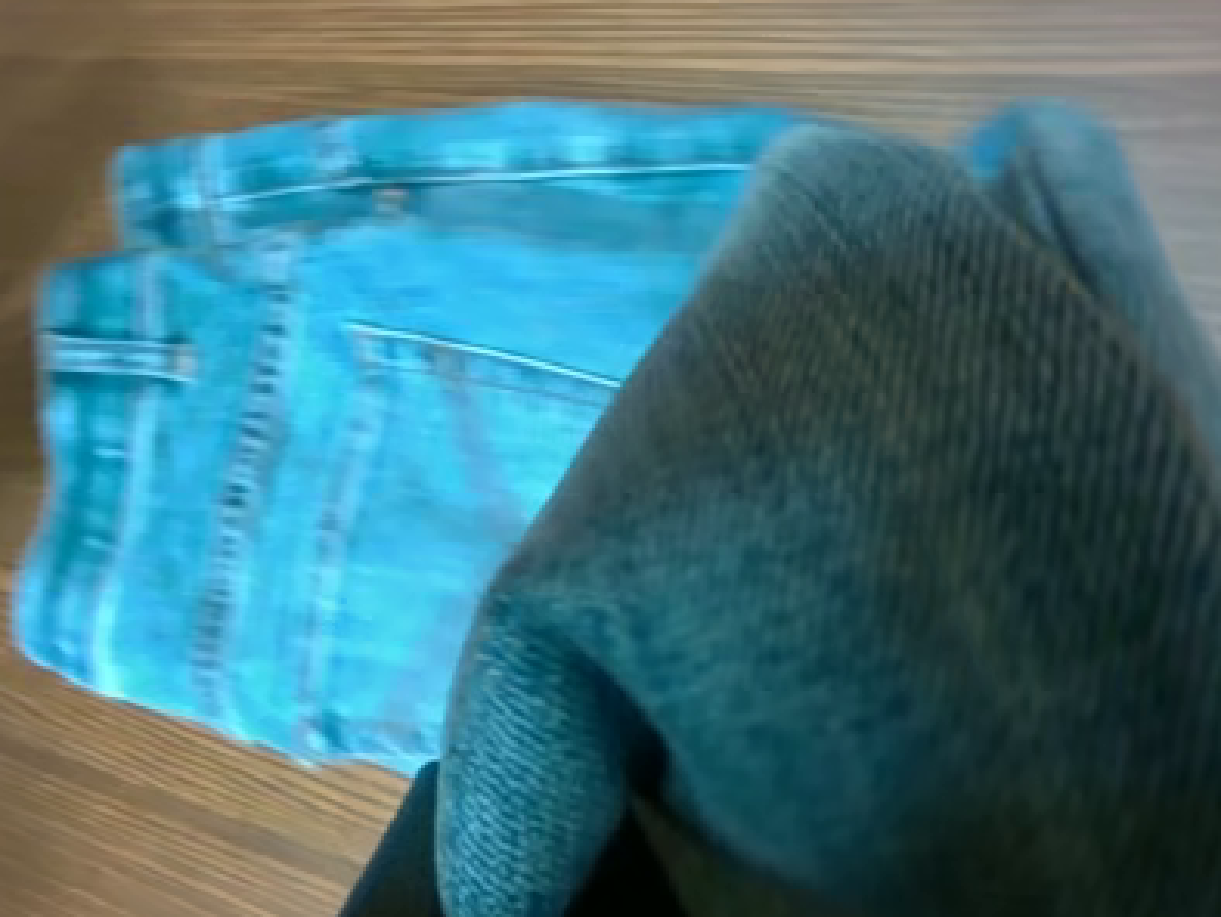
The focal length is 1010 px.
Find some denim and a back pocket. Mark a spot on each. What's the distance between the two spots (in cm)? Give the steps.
Denim: pixel (339, 360), depth ≈ 33.5 cm
Back pocket: pixel (469, 419), depth ≈ 32.3 cm
Gap across the image ≈ 4.8 cm
Depth gap = 33.5 - 32.3 = 1.2 cm
Straight-line distance = √(gap across the image² + depth gap²) = √(4.8² + 1.2²) = 4.9 cm
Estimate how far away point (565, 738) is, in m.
0.075
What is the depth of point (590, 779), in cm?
7.4
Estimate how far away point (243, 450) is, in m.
0.341
